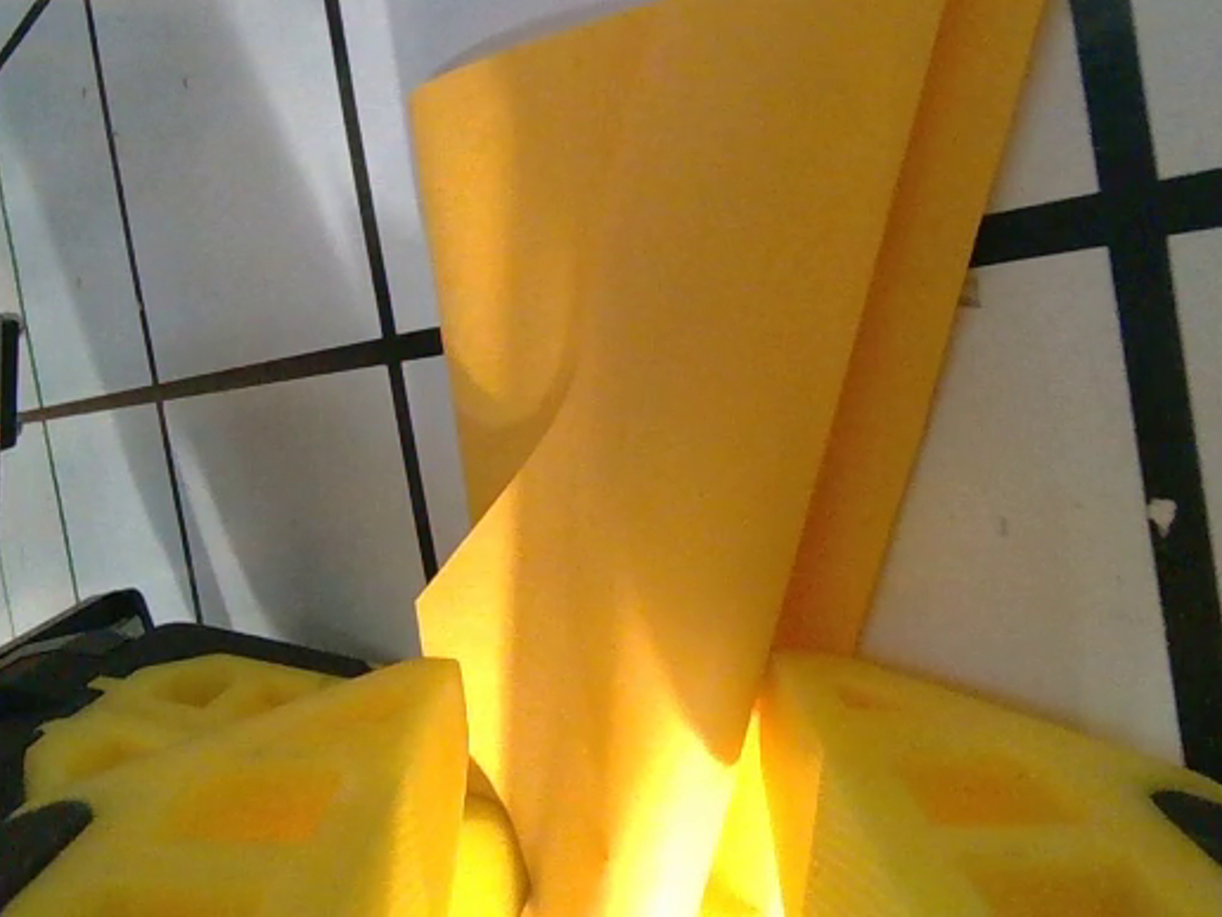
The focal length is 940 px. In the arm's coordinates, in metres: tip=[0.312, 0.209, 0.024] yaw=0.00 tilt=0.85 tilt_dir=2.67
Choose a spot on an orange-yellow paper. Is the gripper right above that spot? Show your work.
Orange-yellow paper: pixel (602, 610)
Where the gripper would land: (639, 689)
Error right in the image ≈ -0.005 m
Error up in the image ≈ 0.008 m
Image right, in the arm's axes = (cos(yaw), sin(yaw)) = (cos(0.00), sin(0.00)) = (1.000, 0.000)
Image up, in the arm's axes = (-sin(yaw), cos(yaw)) = (0.000, 1.000)
Move = error right · image right + error up · image up = -0.005 · (1.000, 0.000) + 0.008 · (0.000, 1.000) = (-0.005, 0.008) m
Target = tip + move = (0.312, 0.209) + (-0.005, 0.008) = (0.307, 0.217) m
Length of the move = √((-0.005)² + 0.008²) = 0.009 m
Lined up (within 0.02 m)? 0.009 < 0.02, so yes
